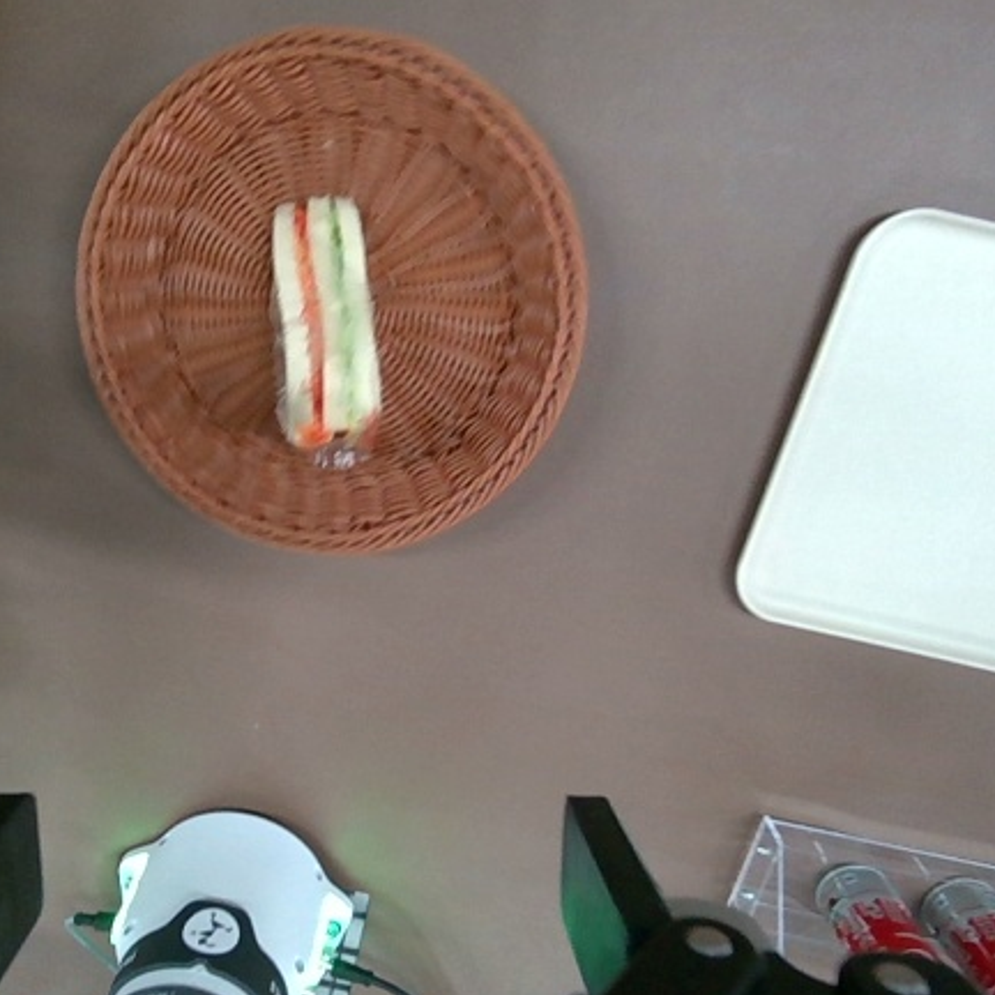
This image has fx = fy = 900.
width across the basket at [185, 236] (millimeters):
292
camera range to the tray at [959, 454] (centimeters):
55
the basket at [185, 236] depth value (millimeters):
546
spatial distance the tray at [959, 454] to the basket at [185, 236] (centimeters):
50
